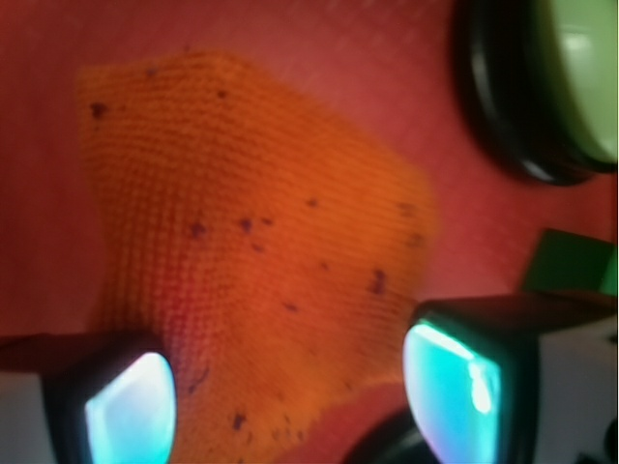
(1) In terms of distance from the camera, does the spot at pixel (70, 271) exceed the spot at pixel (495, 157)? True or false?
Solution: false
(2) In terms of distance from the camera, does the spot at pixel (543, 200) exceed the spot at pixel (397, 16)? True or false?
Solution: true
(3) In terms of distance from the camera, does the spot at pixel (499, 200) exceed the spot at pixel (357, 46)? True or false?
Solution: true
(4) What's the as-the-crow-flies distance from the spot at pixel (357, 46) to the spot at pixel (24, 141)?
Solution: Roughly 0.092 m.
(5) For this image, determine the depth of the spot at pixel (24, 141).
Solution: Close to 0.074 m.
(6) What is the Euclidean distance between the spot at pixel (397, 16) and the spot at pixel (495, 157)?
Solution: Approximately 0.056 m.
